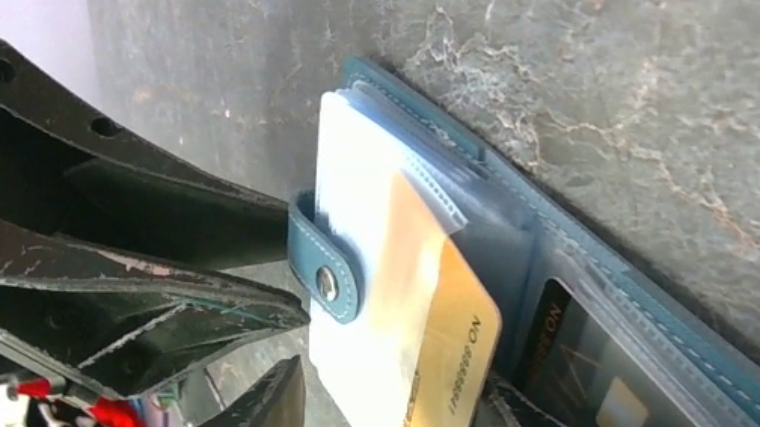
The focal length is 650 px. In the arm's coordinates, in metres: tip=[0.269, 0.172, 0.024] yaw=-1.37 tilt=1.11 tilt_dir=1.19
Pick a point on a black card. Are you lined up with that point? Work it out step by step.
Black card: at (585, 382)
Where the gripper would land if lowered vertically: (397, 366)
Offset right in the picture ≈ 0.048 m
Offset up in the picture ≈ 0.017 m, after correcting for the viewing angle (in raw pixels, the point is below the landing spot)
Picture right, in the arm's axes = (cos(yaw), sin(yaw)) = (cos(-1.37), sin(-1.37)) = (0.199, -0.980)
Picture up, in the arm's axes = (-sin(yaw), cos(yaw)) = (0.980, 0.199)
Move = offset right * picture right + offset up * picture up = 0.048 * (0.199, -0.980) + 0.017 * (0.980, 0.199) = (0.026, -0.044) m
Target = tip + move = (0.269, 0.172) + (0.026, -0.044) = (0.295, 0.128) m
Length of the move = sqrt(0.026^2 + (-0.044)^2) = 0.051 m
Lined up (within 0.02 m)? 0.051 >= 0.02, so no
